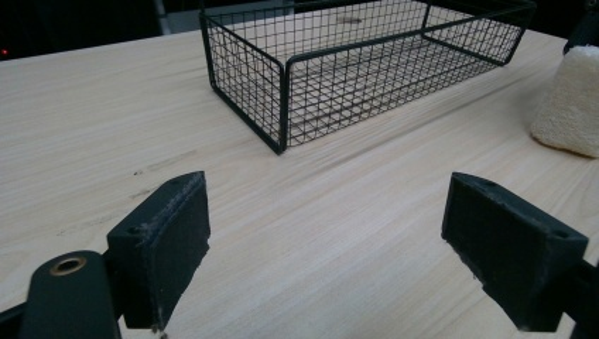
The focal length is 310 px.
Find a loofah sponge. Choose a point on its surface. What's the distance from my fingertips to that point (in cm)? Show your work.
Where the fingertips would meet: at (327, 187), depth ~ 11.2 cm
Loofah sponge: at (570, 106), depth ~ 26.2 cm
Ahead = object depth - fingertip depth = 26.2 - 11.2 = 15.0 cm
Right of the fingertips ~ 22.4 cm
Down from the fingertips ~ -6.0 cm
Distance = sqrt(ahead**2 + right**2 + down**2) = sqrt(15.0**2 + 22.4**2 + (-6.0)**2) = 27.6 cm
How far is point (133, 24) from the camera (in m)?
1.367
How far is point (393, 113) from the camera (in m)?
0.320
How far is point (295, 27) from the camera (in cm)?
52.9
